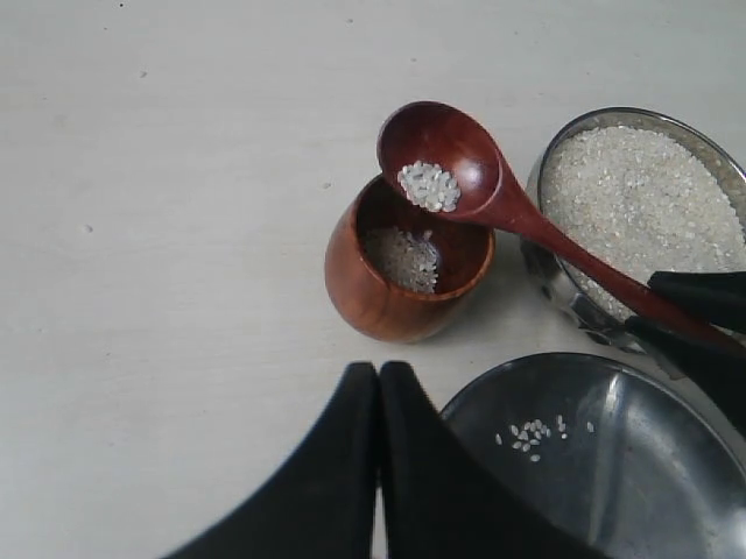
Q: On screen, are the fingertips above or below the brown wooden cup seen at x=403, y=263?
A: In the frame, the fingertips are below the brown wooden cup seen at x=403, y=263.
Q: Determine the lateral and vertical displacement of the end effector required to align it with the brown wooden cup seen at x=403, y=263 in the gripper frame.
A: Go 1.5 cm to the right and 3.9 cm down.
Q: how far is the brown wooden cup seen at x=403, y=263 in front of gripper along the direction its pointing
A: 17.9 cm.
